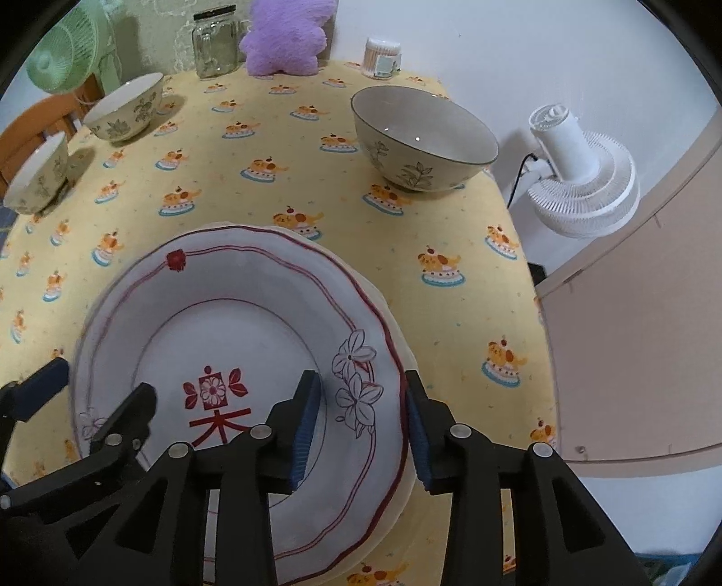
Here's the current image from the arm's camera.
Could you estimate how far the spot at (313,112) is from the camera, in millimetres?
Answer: The camera is 270 mm from the spot at (313,112).
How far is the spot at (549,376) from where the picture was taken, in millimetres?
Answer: 190 mm, roughly.
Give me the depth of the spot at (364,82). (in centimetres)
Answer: Roughly 32.7 cm.
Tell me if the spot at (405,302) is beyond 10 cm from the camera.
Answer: yes
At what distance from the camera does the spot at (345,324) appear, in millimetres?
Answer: Maybe 123 mm.
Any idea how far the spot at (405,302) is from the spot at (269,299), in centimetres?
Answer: About 9.6 cm.
